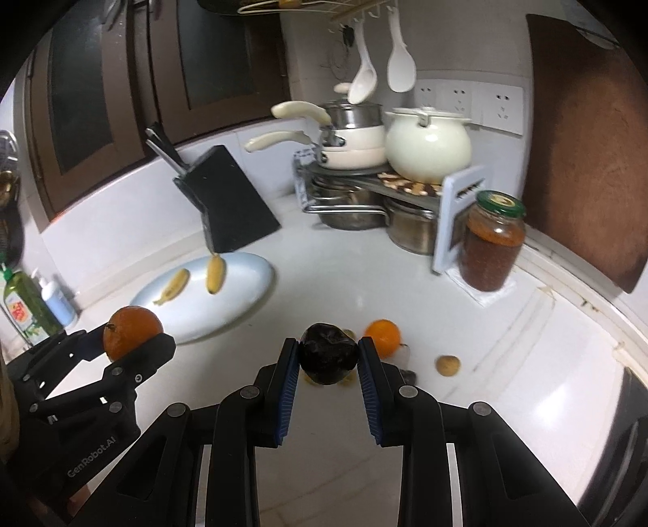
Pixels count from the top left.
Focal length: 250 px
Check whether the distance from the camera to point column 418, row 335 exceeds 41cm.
no
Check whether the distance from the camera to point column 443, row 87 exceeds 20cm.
yes
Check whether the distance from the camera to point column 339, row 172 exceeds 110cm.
no
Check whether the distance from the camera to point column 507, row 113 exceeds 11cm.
yes
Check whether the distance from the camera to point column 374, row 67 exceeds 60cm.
no
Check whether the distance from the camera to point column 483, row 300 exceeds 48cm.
no
